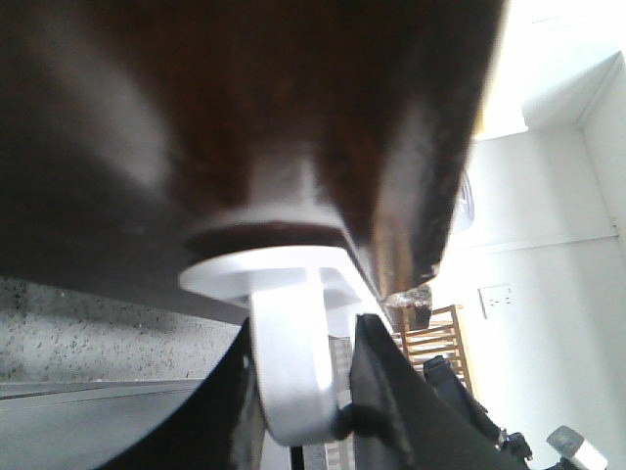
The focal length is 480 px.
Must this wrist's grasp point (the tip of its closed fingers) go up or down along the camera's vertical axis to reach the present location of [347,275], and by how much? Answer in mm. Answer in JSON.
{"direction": "up", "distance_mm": 21}

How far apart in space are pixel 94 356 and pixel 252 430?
0.26 meters

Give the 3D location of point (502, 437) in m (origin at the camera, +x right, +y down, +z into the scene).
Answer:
(0.165, 0.194, 0.426)

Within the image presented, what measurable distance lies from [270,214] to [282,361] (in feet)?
0.09

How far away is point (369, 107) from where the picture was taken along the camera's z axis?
61 mm

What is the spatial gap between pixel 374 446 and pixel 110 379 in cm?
28.1

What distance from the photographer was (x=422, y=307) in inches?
9.94

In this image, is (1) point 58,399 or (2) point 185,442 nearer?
(2) point 185,442

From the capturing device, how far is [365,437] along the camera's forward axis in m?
0.07

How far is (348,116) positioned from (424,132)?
1.2 centimetres

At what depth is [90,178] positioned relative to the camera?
72mm

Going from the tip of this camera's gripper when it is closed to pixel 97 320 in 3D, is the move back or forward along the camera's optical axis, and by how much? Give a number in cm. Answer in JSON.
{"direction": "forward", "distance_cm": 18.0}

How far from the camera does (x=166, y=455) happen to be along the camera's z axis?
0.06 metres

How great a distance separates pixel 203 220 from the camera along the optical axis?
0.285 ft

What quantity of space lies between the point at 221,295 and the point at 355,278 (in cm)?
2.8

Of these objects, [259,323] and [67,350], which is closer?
[259,323]

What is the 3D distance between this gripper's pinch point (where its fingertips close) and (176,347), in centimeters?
29.8

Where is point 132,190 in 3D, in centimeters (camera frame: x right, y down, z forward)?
(-2.8, -0.4, 7.6)

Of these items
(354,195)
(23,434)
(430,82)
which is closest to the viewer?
(430,82)

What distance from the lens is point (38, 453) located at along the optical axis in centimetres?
24.4

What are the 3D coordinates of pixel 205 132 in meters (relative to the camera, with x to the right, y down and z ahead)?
(-0.014, -0.011, 0.063)

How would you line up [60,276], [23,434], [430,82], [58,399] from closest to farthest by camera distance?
[430,82] < [60,276] < [23,434] < [58,399]

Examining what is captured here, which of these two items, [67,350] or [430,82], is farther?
[67,350]

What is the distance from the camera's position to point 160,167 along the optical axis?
7.0 cm

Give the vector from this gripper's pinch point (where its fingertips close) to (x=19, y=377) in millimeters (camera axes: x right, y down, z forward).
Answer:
(-144, 46, 123)

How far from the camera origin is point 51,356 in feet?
0.85
